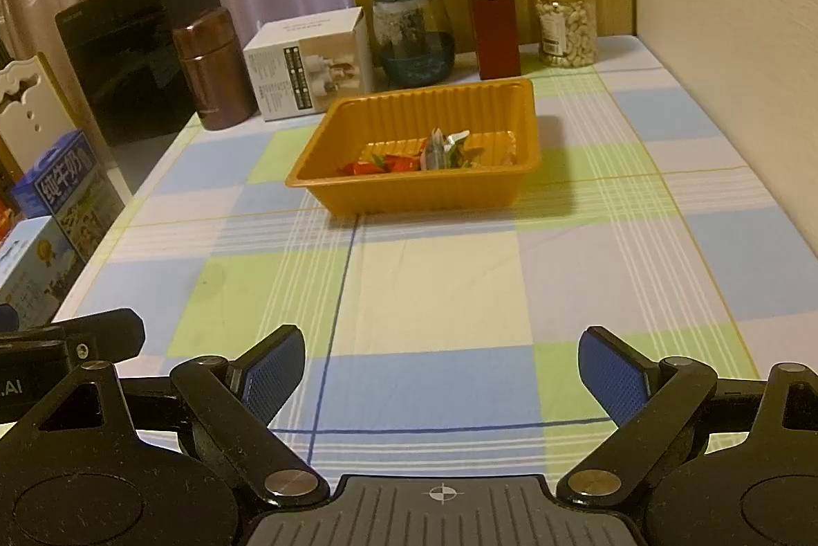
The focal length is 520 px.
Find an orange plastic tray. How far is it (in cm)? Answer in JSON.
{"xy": [375, 195], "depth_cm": 55.1}
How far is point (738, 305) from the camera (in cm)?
39.1
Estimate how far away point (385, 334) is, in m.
0.44
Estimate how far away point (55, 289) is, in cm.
83.8
